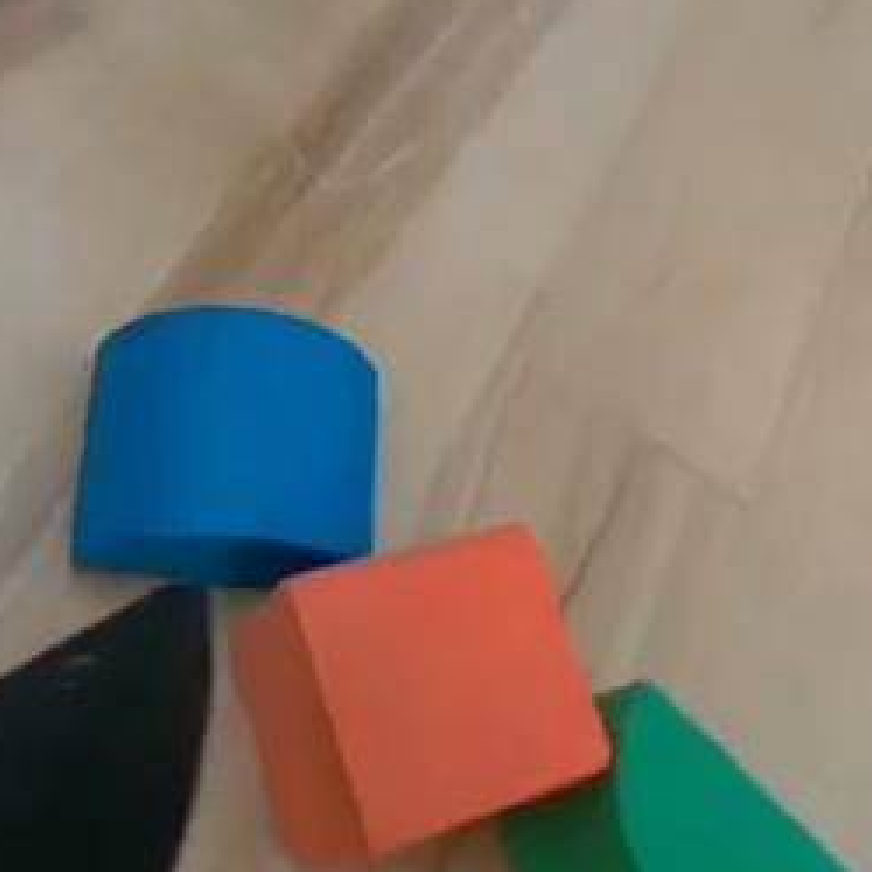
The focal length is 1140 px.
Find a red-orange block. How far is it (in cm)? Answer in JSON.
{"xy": [414, 691], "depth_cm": 11.7}
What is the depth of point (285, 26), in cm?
18.2
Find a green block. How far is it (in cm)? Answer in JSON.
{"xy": [684, 845], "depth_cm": 12.3}
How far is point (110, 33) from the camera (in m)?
0.17
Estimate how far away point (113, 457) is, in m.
0.13
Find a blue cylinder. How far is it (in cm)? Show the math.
Location: (222, 439)
Endpoints: (86, 439), (376, 454)
Apparent size = √((376 - 86)² + (454 - 439)²) = 290 px
True size ≈ 3.5 cm
Depth = focal length × true size / apparent size = 1140 × 3.5 / 290 = 13.8 cm
